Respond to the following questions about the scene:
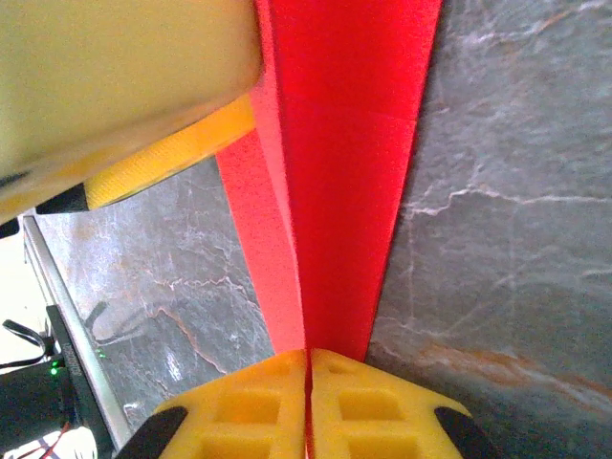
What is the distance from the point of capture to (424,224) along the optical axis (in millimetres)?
73

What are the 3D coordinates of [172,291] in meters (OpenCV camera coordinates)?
(-0.061, 0.029, 0.166)

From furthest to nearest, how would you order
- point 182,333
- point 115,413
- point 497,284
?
point 115,413, point 182,333, point 497,284

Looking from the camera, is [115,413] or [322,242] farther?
[115,413]

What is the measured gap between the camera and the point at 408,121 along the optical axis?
0.072m

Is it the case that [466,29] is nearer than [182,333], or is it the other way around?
[466,29]

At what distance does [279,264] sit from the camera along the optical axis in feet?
0.346

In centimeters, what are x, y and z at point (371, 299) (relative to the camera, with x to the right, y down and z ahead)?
(1.3, 1.6, 8.2)

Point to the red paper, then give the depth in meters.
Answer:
(349, 191), 0.078 meters

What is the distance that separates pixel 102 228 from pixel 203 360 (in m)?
0.138

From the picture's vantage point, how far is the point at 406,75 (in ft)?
0.229

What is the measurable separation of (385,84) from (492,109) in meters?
0.020

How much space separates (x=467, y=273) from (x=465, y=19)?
4.5 centimetres

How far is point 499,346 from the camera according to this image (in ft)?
0.212

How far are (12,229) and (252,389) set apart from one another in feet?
0.306

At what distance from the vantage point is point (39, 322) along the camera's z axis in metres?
0.465

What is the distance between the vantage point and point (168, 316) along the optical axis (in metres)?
0.171

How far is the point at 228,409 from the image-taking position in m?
0.069
